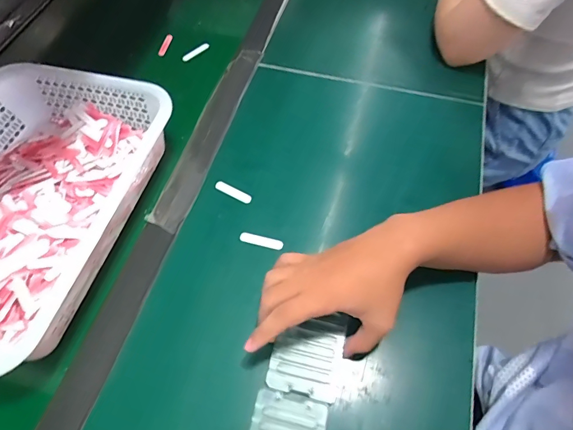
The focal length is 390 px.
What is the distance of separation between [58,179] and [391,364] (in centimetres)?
43.5

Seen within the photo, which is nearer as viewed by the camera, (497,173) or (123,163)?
(123,163)

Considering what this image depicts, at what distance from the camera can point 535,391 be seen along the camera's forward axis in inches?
15.43

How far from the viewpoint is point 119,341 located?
43.3cm

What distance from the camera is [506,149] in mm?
776

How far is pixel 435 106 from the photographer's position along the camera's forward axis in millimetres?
591

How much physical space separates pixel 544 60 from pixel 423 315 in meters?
0.52

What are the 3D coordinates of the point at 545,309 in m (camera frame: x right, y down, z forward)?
(0.477, 0.173, 0.717)

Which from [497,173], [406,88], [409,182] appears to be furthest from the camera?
[497,173]

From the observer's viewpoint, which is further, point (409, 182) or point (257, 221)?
point (409, 182)

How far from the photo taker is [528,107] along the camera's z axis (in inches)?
28.33

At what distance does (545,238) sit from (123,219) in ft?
1.52

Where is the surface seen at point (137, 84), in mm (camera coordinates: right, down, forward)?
(-189, -165, 493)

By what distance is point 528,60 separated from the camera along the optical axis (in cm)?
65.4

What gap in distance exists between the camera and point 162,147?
517 millimetres

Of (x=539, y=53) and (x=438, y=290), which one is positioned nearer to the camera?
(x=438, y=290)

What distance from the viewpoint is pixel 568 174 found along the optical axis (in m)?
0.39

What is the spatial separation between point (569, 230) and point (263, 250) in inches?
12.26

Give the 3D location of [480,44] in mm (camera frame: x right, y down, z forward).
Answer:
(291, -255, 584)

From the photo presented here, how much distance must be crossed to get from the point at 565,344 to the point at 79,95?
636 mm

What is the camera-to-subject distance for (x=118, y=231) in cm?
46.0

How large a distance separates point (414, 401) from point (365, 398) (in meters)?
0.05

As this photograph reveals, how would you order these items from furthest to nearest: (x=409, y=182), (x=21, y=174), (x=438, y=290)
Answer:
(x=409, y=182) > (x=21, y=174) > (x=438, y=290)
